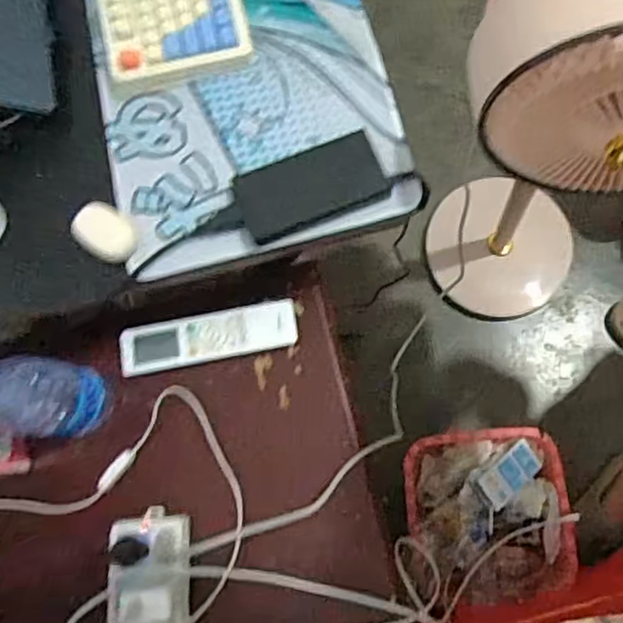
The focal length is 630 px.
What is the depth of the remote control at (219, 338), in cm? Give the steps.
Edges: (119, 356), (297, 320)
Real size across the view ≈ 20.5 cm
Size in the image = √((297 - 119)² + (356 - 320)²) = 182 px
Depth = focal length · real size / size in the image = 630 · 20.5 / 182 = 71.0 cm
